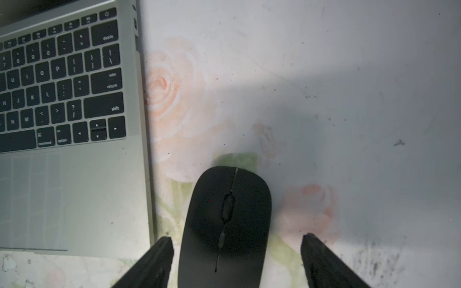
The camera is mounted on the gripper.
**Question:** How far off are the gripper fingertips from the mouse @ x=226, y=212?
**Answer:** About 1.6 centimeters from the mouse @ x=226, y=212.

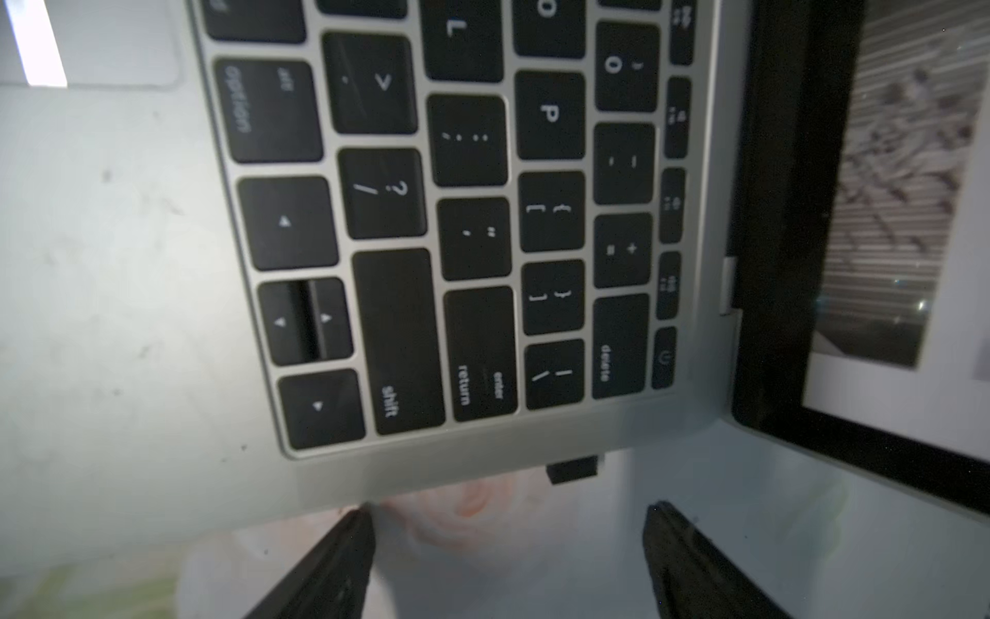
**Question:** How far off are the gripper fingertips from the wireless mouse receiver @ x=573, y=468?
**Answer:** About 2.7 centimeters from the wireless mouse receiver @ x=573, y=468.

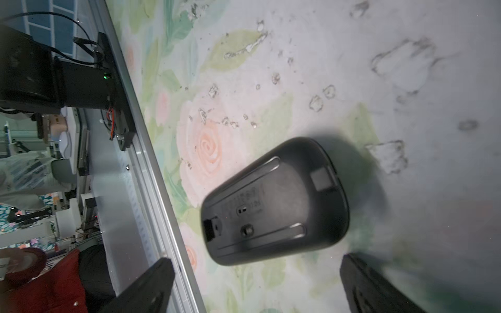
**Question:** How far off are the gripper fingertips from the black mouse @ x=276, y=203?
**Answer:** About 3.3 centimeters from the black mouse @ x=276, y=203.

